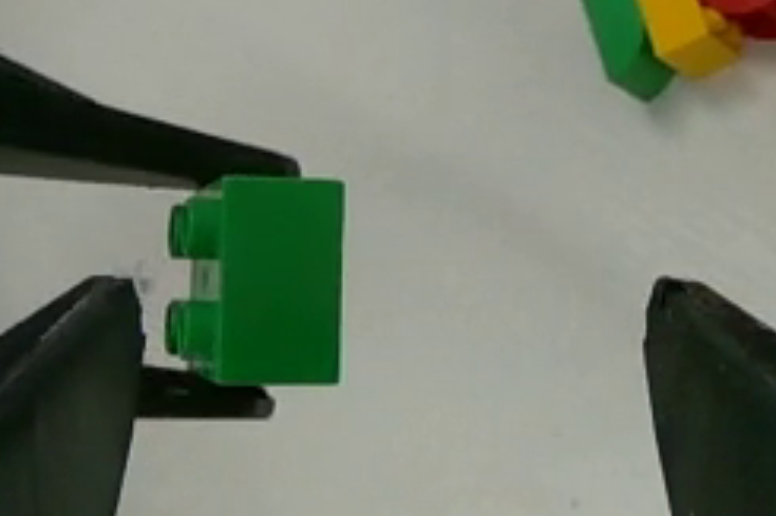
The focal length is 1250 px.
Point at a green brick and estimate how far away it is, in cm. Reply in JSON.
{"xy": [261, 235], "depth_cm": 19.0}
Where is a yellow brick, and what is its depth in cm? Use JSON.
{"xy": [685, 30], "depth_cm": 41.1}
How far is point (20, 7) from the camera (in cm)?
67.4
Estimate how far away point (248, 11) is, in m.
0.572
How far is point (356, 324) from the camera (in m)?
0.496
